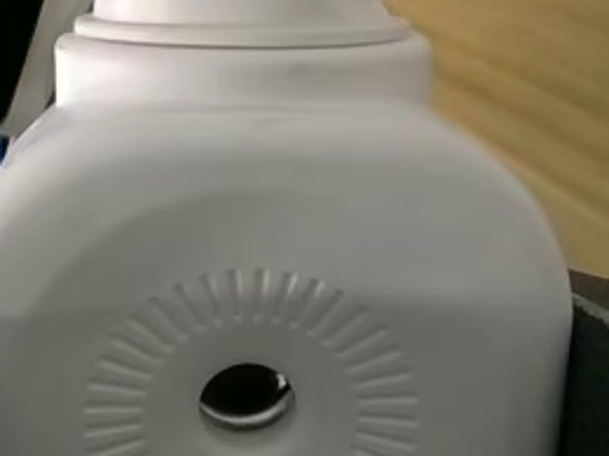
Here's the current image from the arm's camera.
Q1. If you measured straight from point (422, 150) to point (422, 295) with a ruler, what would you get?
A1. about 1.2 cm

Q2. What's the z-distance of point (439, 213) from the camera?
A2. about 7.9 cm

Q3. Depth reading at point (500, 176)?
A3. about 8.3 cm

Q4. Find out if point (195, 66) is farther than 10 cm from the camera
Answer yes or no.
A4. no

Q5. Measure point (195, 66) to point (500, 176), straight line.
A5. about 2.8 cm

Q6. Please report the distance between the lens and point (584, 443).
A6. about 8.7 cm

Q7. For this image, determine the depth of point (502, 225).
A7. about 8.1 cm

Q8. Depth of point (422, 150) from the viewer?
A8. about 7.9 cm

